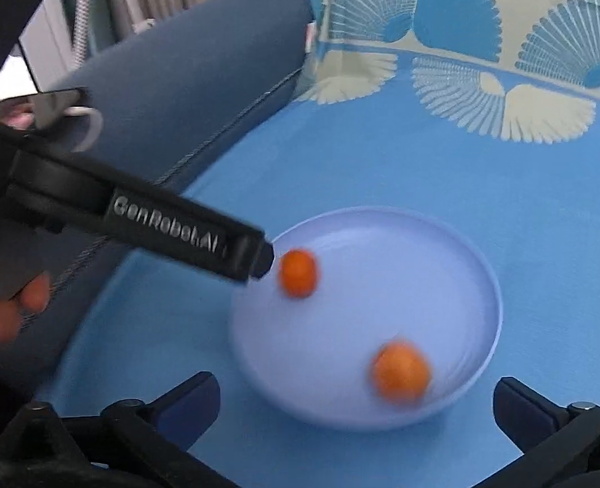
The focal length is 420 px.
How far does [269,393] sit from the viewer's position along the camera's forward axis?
27.5cm

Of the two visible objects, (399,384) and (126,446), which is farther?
(399,384)

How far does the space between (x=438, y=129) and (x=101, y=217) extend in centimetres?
46.3

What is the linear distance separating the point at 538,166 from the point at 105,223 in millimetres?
448

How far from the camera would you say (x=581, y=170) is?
401 millimetres

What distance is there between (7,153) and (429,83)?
575 mm

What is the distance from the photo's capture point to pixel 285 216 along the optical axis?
42.0 cm

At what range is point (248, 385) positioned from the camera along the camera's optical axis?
294mm

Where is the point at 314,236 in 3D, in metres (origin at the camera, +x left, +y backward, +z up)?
(-0.013, -0.372, 0.006)

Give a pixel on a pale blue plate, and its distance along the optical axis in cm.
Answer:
(474, 272), 31.1 cm

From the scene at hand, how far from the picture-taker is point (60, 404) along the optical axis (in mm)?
286

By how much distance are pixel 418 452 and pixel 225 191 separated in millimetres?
327

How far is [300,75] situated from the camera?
619mm

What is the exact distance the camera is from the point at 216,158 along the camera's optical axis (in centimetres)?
49.5

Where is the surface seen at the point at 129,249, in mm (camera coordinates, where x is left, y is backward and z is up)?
(169, -395, -3)

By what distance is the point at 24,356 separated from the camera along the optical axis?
0.292m

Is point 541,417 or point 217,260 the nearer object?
point 541,417

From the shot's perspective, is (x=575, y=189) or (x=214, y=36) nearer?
(x=575, y=189)
